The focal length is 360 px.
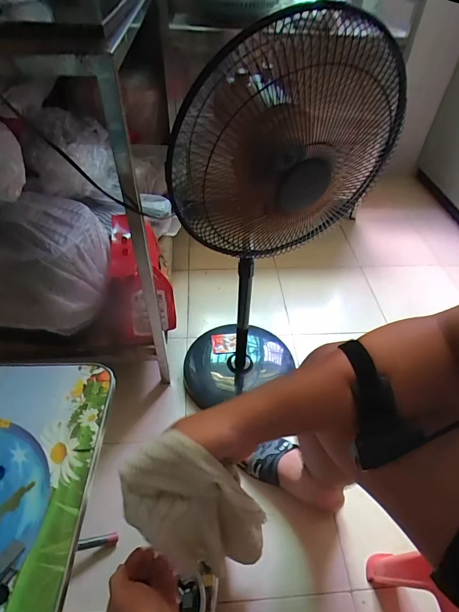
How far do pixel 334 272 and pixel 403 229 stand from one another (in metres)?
0.45

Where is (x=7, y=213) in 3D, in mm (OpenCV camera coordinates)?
(-458, -190, 765)

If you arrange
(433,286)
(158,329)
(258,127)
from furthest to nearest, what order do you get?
(433,286), (158,329), (258,127)

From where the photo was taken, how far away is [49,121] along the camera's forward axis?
1125 mm

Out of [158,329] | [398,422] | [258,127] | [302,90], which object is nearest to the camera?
[398,422]

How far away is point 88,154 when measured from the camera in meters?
1.05

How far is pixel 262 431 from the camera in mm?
333

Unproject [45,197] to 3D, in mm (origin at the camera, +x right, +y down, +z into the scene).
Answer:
(-477, -279, 959)

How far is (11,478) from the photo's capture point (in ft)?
1.20

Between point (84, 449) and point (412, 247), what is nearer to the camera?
point (84, 449)

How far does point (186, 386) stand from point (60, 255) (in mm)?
477

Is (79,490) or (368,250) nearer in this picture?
(79,490)

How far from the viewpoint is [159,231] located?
130.7cm

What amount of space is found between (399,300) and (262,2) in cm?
124.4

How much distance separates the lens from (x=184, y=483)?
0.32m

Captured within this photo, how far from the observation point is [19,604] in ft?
0.96

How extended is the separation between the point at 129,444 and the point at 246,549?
1.818ft

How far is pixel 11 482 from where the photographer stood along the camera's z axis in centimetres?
36.4

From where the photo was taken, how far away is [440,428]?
0.36 metres

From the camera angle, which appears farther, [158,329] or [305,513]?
[158,329]

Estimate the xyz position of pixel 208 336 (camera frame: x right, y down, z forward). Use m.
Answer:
(-0.066, 0.099, 1.152)

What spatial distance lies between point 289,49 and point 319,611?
0.93 metres
